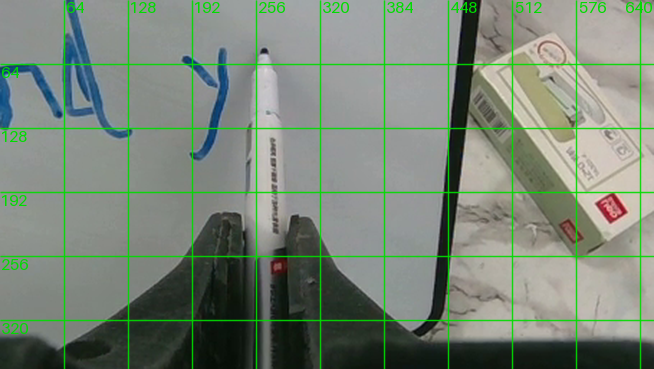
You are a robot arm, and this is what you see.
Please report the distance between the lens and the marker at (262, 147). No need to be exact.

16 centimeters

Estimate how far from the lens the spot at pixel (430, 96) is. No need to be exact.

22 centimeters

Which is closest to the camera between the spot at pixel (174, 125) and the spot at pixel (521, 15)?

the spot at pixel (174, 125)

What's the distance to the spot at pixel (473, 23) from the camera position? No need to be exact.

20 centimeters

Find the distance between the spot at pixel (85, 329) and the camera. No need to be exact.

25 centimeters

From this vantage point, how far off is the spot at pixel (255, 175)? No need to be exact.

15 centimeters

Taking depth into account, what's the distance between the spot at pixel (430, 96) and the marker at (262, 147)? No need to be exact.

8 centimeters

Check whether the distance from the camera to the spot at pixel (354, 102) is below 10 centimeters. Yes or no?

no

